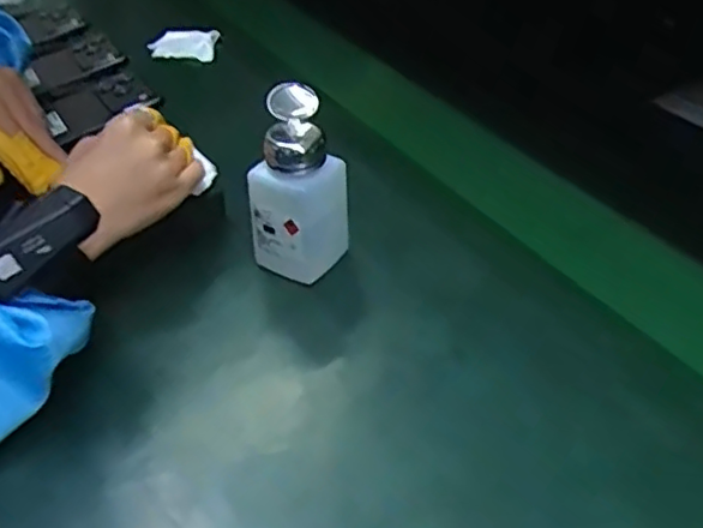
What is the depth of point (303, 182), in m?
0.484
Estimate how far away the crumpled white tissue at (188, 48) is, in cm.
83.3
